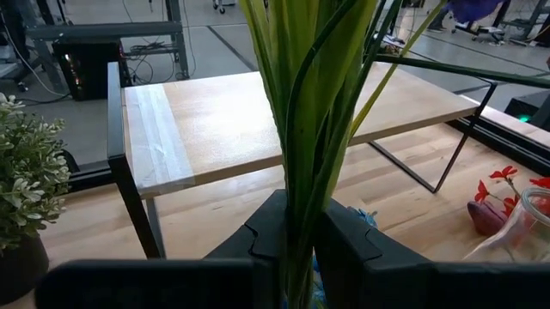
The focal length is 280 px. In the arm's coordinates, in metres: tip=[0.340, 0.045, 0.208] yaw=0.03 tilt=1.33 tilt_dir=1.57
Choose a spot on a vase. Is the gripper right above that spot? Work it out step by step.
Vase: pixel (518, 245)
Going straight down, the gripper lands at: (302, 205)
Gap right in the image ≈ 0.202 m
Gap up in the image ≈ 0.070 m, ignoring height (the point only appears below the landing spot because of the viewpoint)
Image right, in the arm's axes = (cos(yaw), sin(yaw)) = (cos(0.03), sin(0.03)) = (1.000, 0.030)
Image up, in the arm's axes = (-sin(yaw), cos(yaw)) = (-0.030, 1.000)
Move = gap right × image right + gap up × image up = 0.202 × (1.000, 0.030) + 0.070 × (-0.030, 1.000) = (0.200, 0.076) m
Target = tip + move = (0.340, 0.045) + (0.200, 0.076) = (0.540, 0.121) m
Distance to move = √(0.200² + 0.076²) = 0.214 m
Lined up (within 0.02 m)? 0.214 ≥ 0.02, so no
